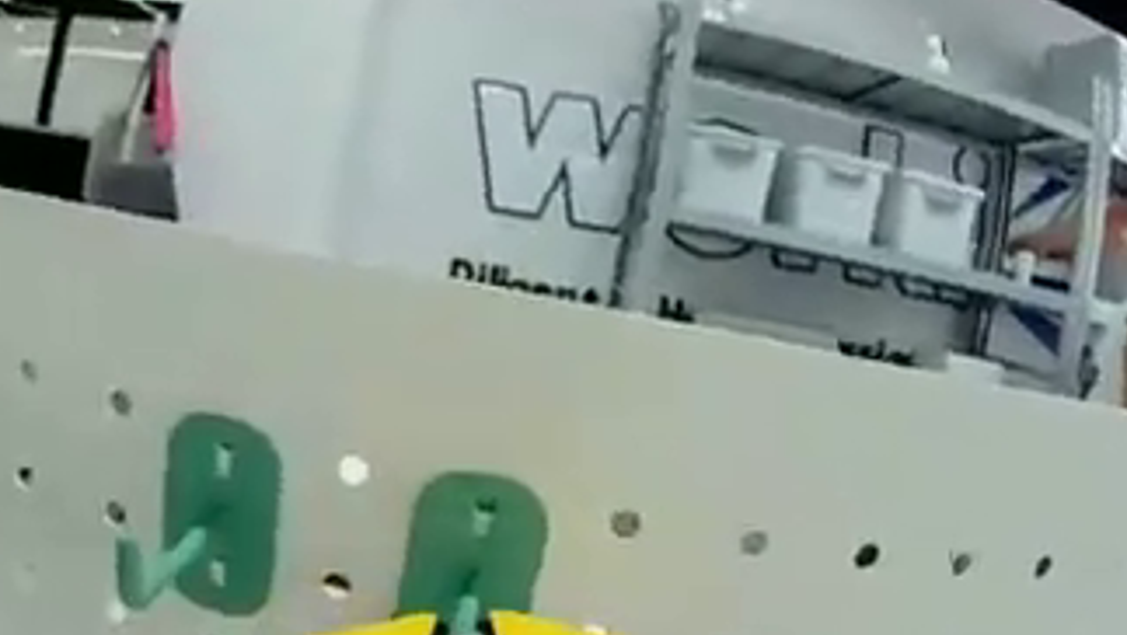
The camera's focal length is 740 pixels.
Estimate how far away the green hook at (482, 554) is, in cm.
13.9
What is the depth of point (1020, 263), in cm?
198.2
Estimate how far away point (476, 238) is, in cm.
256.3
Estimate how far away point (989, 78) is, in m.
2.324
